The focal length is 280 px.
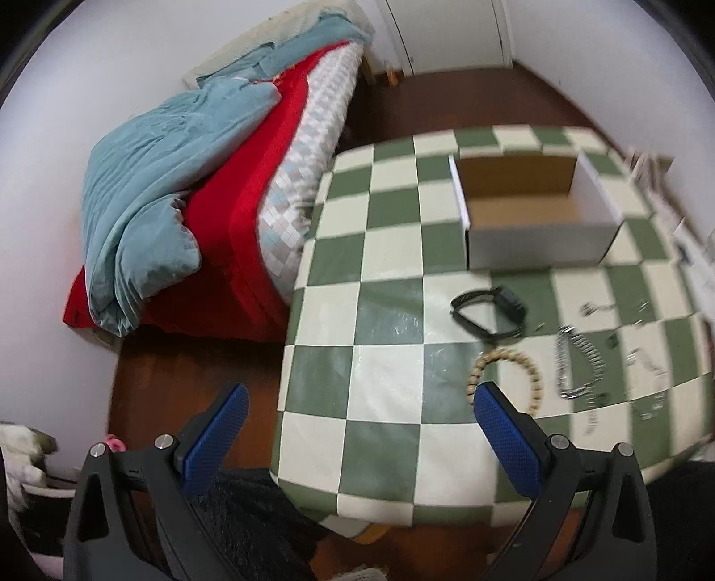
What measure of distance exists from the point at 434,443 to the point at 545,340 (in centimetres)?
14.7

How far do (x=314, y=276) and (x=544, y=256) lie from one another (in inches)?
11.14

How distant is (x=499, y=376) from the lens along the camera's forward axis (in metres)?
0.228

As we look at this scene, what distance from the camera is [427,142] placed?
416 mm

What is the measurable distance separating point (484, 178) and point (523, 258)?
0.394 feet

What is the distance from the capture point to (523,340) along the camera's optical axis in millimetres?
234

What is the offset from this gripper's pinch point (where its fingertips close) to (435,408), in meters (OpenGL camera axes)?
(0.071, -0.064, -0.107)

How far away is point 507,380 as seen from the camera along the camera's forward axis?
0.224m

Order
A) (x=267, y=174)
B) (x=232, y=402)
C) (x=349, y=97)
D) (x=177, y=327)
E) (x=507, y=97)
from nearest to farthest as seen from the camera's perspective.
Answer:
(x=232, y=402) → (x=267, y=174) → (x=177, y=327) → (x=349, y=97) → (x=507, y=97)

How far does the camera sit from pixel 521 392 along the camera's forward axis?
0.700 feet

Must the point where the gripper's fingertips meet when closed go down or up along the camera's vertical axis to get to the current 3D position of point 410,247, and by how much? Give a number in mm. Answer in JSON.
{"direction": "up", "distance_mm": 103}

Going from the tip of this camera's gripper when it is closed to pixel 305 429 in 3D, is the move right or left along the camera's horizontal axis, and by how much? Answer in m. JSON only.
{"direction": "left", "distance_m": 0.058}

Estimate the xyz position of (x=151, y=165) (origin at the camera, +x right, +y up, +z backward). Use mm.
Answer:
(-523, 345, -471)

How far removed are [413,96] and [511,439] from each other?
6.432ft

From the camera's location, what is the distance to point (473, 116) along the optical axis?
112.4 cm

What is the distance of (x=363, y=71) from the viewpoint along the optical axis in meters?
1.596

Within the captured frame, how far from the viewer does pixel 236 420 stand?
9.2 cm

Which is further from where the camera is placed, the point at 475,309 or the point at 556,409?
the point at 475,309

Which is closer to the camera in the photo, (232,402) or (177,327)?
(232,402)

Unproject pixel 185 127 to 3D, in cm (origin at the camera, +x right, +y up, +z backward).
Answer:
(-55.5, 55.7, -60.2)

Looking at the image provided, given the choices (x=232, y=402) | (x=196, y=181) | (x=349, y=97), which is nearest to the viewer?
(x=232, y=402)

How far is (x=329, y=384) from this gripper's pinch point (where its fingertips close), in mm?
166

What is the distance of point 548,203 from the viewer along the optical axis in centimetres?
28.2

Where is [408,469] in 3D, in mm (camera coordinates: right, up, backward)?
(45, -154, -218)

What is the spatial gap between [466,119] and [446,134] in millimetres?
1058

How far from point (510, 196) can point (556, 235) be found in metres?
0.123

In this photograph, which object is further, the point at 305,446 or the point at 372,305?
the point at 372,305
